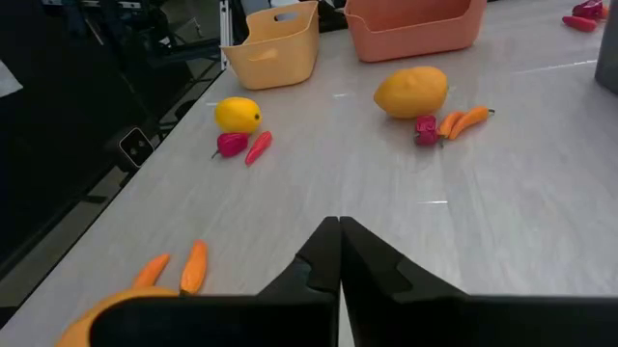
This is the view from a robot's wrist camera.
Getting the fingertips onto the yellow fruit at (410,93) requires moving 9.4 cm right, 2.2 cm up and 23.9 cm forward.
Relative to the jaws, the side-to-side position of the small red pepper at (263,143) is 6.8 cm left.
Along the camera's viewing axis, the small red pepper at (263,143) is 38.0 cm out.
